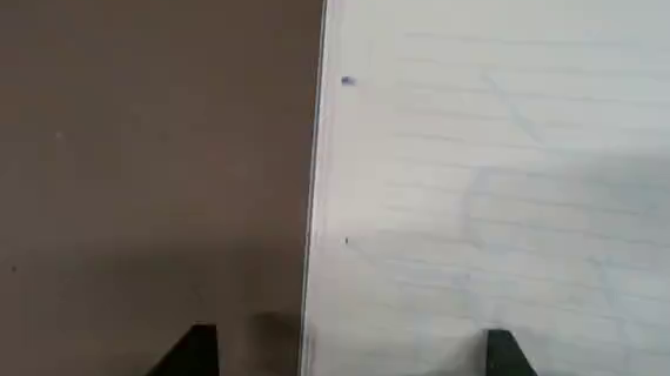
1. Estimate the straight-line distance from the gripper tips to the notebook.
0.084m
